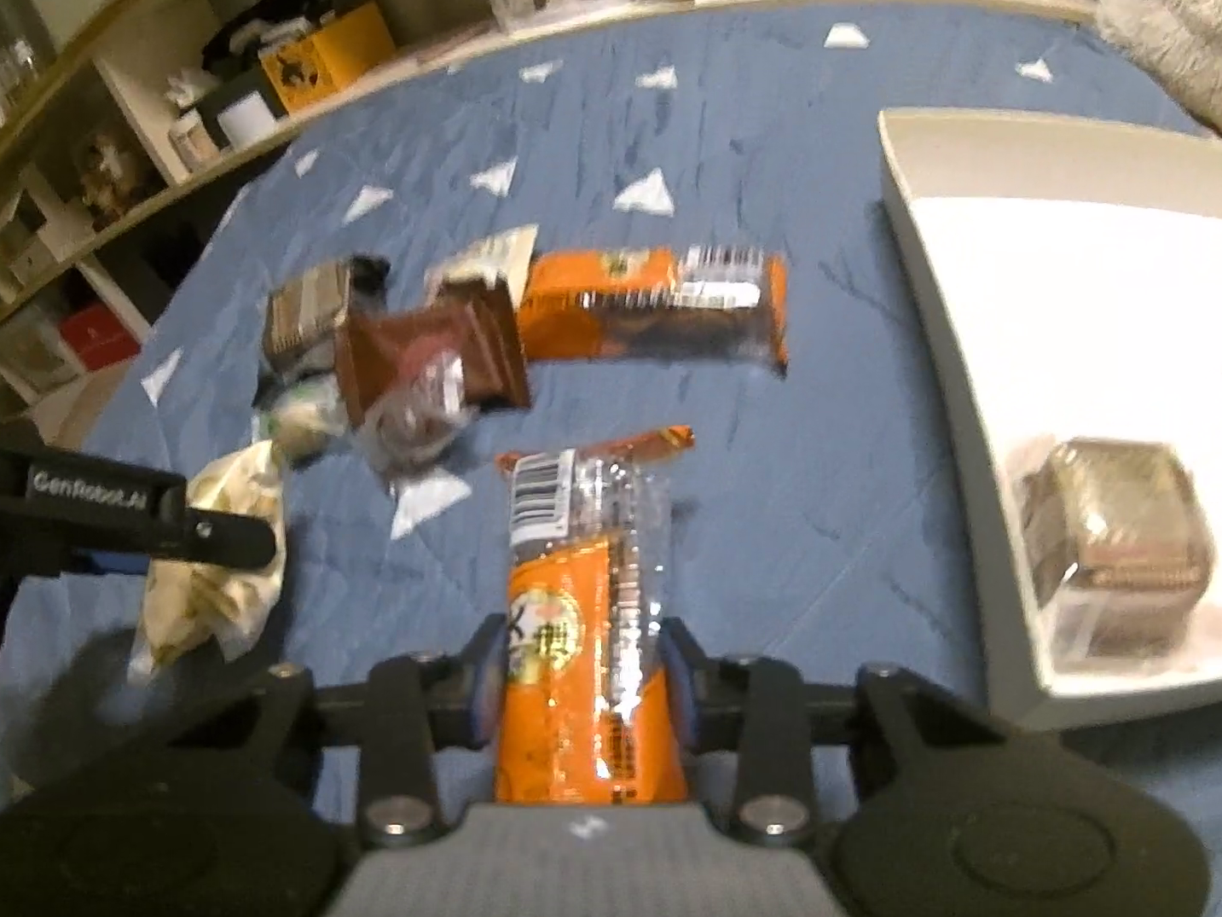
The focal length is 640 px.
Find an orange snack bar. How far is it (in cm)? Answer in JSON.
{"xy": [703, 300], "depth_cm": 24.5}
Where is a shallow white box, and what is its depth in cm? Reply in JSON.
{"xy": [1087, 269], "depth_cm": 22.0}
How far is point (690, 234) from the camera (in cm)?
29.6
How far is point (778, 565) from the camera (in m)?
0.198
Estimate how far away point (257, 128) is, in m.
0.639
